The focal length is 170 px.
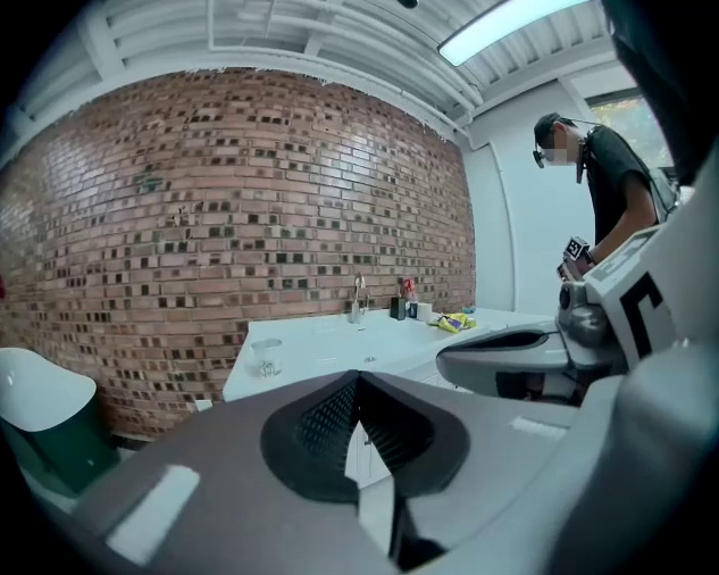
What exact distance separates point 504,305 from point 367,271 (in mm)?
1349

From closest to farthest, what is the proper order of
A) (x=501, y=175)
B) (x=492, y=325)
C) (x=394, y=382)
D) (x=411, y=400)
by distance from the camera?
(x=411, y=400) → (x=394, y=382) → (x=492, y=325) → (x=501, y=175)

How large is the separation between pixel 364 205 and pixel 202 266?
2.851ft

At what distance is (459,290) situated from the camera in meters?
1.378

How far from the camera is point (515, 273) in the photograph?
1182mm

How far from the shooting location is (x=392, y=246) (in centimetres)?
102.1

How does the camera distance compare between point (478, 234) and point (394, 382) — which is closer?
point (394, 382)

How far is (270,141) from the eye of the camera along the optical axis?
26.17 inches

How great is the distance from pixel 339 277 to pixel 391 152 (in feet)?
3.144

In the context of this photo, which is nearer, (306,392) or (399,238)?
(306,392)

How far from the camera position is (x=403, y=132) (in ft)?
3.483

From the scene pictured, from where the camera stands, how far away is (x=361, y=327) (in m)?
0.819

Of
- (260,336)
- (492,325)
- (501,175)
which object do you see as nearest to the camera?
(260,336)

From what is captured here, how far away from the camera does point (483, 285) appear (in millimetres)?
1461

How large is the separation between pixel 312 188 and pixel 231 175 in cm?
40.7

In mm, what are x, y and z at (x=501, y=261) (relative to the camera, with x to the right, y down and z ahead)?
(1297, -233, 1300)

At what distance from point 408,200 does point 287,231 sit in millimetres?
815

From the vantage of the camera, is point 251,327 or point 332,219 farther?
point 332,219

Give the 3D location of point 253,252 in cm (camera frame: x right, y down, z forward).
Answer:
(-47.0, -15.5, 68.4)

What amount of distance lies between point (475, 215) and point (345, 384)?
197.1 centimetres

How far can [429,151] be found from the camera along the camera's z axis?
47.18 inches

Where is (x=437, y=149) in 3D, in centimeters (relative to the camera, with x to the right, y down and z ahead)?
(73.0, -128.2, 125.4)

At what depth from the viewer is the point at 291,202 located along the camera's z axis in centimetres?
74.5
